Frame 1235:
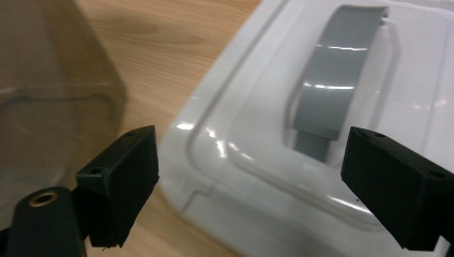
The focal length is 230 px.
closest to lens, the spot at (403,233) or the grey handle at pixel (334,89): the spot at (403,233)
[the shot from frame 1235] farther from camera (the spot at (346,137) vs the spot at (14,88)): the spot at (14,88)
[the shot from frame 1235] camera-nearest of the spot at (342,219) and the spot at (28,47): the spot at (342,219)
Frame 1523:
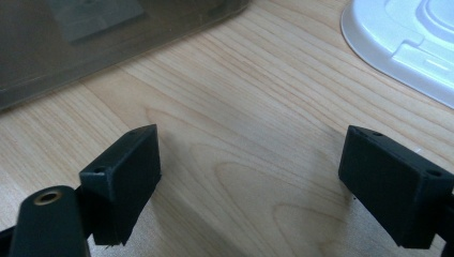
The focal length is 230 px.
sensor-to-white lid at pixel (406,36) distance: 4.8 inches
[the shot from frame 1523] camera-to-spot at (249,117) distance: 4.5 inches
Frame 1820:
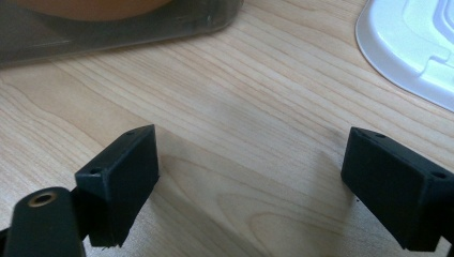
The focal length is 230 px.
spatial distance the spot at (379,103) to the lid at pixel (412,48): 1.3 inches
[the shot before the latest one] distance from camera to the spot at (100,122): 4.5 inches
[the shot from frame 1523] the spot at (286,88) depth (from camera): 4.8 inches
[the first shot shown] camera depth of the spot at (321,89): 4.6 inches
